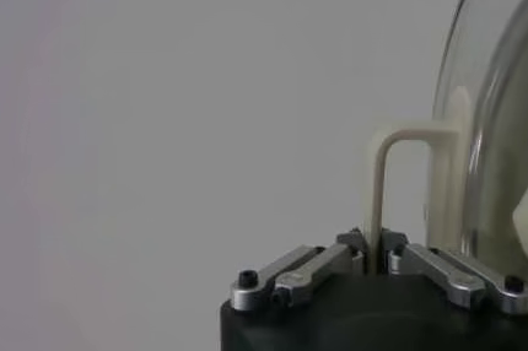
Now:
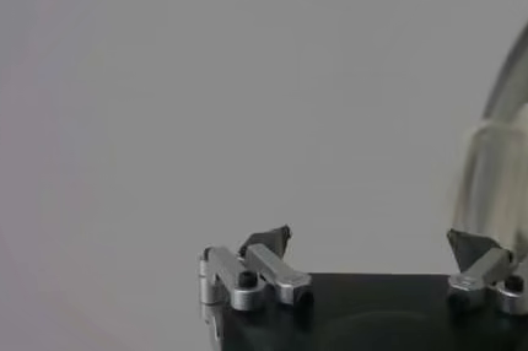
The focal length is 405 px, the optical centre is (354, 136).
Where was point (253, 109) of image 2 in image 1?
[212, 107]
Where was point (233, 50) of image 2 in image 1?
[182, 40]
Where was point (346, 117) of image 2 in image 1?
[320, 108]
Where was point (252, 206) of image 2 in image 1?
[222, 216]
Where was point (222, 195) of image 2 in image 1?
[188, 206]
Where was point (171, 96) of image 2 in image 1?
[116, 99]
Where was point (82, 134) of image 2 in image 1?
[21, 149]
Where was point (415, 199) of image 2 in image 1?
[405, 195]
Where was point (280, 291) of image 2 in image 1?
on the gripper
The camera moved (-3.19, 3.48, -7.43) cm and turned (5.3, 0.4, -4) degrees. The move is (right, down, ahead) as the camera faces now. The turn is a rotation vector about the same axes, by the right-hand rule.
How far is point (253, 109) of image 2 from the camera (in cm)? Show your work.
Same point in image 1: (212, 107)
Lens distortion: small
With the camera's turn undone = (212, 107) rotated by (-5.3, -0.4, 4) degrees = (210, 135)
Shift in x = 210 - 253 = -43 px
Pixels from centre = 210 - 354 = -144 px
Depth = (focal length * move right - pixels from centre * move ahead) / shift = (405 * (-3.19) - (-144) * (-7.43)) / (-43) = (-1291.95 - 1069.92) / (-43) = -2361.87 / (-43) = 54.9 cm
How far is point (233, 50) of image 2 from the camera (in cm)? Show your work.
Same point in image 1: (182, 40)
Lens distortion: small
With the camera's turn undone = (182, 40) rotated by (-5.3, -0.4, 4) degrees = (188, 67)
Shift in x = 188 - 233 = -45 px
Pixels from centre = 188 - 354 = -166 px
Depth = (focal length * move right - pixels from centre * move ahead) / shift = (405 * (-3.19) - (-166) * (-7.43)) / (-45) = (-1291.95 - 1233.38) / (-45) = -2525.33 / (-45) = 56.1 cm
